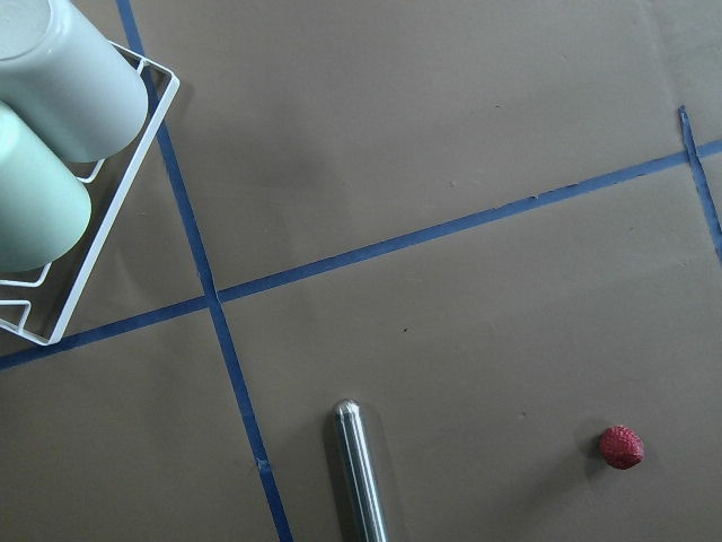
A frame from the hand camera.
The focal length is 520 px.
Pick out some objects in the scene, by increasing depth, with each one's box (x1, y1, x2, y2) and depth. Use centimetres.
1. white cup: [0, 0, 148, 163], 26.3 cm
2. light green cup: [0, 102, 91, 272], 28.8 cm
3. red raspberry: [599, 426, 644, 470], 39.1 cm
4. silver metal rod: [334, 400, 388, 542], 39.2 cm
5. white wire dish rack: [0, 44, 179, 346], 39.8 cm

